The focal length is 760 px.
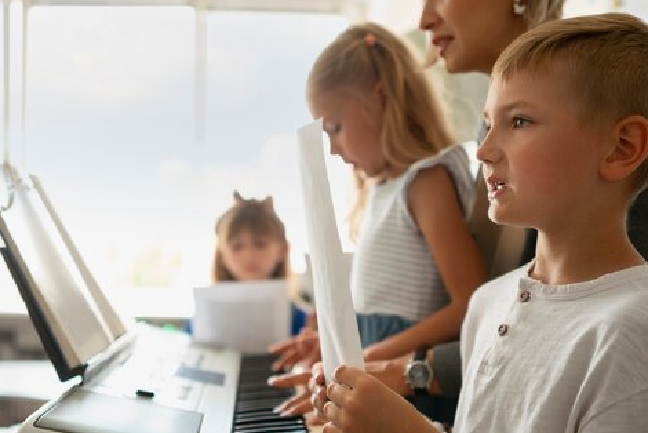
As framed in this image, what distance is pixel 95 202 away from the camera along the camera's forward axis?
324 cm

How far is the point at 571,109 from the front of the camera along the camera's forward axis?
70 centimetres

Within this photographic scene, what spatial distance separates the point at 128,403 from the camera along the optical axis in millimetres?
884

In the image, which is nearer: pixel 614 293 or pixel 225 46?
pixel 614 293

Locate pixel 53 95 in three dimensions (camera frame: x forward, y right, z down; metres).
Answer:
(3.19, -1.15, -0.51)

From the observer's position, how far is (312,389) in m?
0.91

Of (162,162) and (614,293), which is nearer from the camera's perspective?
(614,293)

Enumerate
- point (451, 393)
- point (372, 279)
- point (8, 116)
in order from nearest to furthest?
1. point (451, 393)
2. point (372, 279)
3. point (8, 116)

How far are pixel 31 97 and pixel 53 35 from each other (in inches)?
11.2

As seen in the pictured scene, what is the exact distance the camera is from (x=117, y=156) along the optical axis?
10.7 feet

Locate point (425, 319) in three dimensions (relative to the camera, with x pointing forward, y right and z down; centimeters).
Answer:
(117, 16, 16)

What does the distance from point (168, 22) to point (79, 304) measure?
245cm

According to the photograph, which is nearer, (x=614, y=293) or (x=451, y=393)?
(x=614, y=293)

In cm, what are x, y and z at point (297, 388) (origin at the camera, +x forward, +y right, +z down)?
(119, -4, 27)

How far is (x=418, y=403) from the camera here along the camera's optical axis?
115 centimetres

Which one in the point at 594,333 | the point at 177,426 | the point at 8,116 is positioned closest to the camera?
the point at 594,333

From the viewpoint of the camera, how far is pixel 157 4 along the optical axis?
3.27 metres

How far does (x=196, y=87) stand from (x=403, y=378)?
2523 millimetres

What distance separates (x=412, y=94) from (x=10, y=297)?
92.9 inches

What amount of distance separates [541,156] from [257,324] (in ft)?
3.66

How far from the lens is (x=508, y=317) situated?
0.78m

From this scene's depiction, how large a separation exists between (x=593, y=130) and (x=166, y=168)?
2763mm

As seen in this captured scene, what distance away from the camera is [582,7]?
2325 mm
